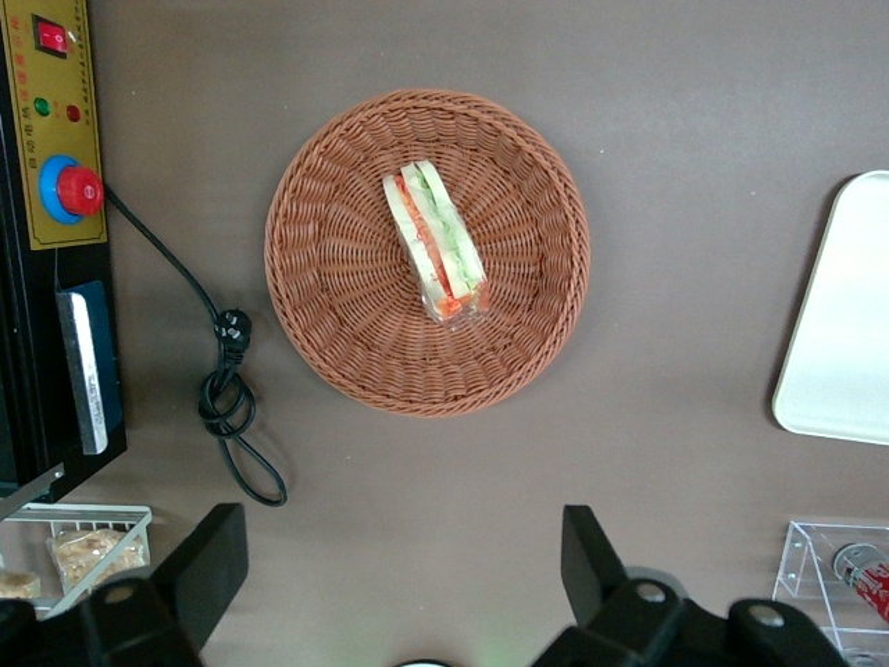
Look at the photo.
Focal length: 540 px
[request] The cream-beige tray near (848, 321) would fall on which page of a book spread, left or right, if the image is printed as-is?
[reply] right
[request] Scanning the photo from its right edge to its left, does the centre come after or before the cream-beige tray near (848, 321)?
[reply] after
